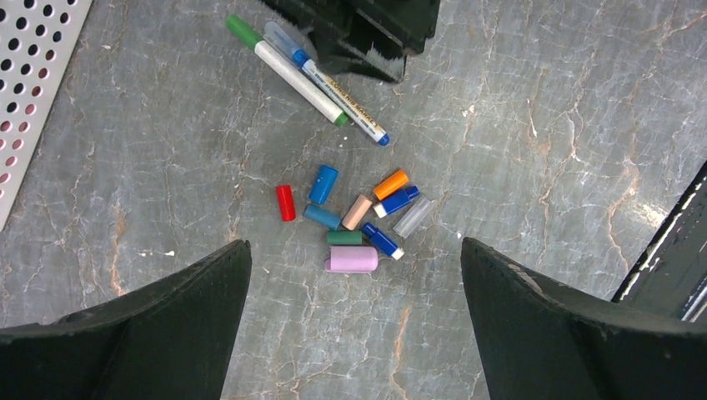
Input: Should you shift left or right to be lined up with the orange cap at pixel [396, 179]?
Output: Right, that's it.
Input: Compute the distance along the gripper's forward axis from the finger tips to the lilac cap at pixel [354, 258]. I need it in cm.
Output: 7.4 centimeters more.
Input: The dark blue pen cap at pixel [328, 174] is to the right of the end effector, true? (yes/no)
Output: No.
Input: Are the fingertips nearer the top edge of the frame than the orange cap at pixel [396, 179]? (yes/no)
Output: No.
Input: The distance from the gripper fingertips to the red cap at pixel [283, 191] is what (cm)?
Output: roughly 16.8 centimeters
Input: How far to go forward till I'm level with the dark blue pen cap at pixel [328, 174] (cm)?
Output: About 12.6 centimeters.
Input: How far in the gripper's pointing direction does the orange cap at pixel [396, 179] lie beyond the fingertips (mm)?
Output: About 127 millimeters along the axis.
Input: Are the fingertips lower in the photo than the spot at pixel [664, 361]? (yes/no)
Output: No.
